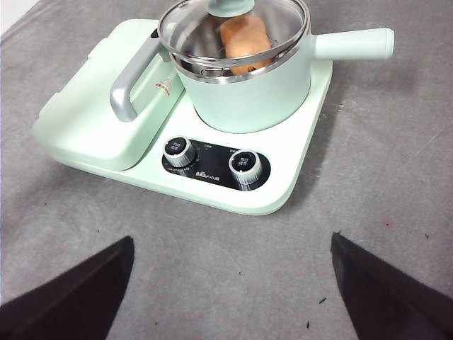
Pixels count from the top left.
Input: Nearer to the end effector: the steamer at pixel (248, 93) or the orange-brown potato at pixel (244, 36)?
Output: the steamer
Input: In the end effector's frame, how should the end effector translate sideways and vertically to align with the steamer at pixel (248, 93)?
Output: right 1.6 cm and up 2.7 cm
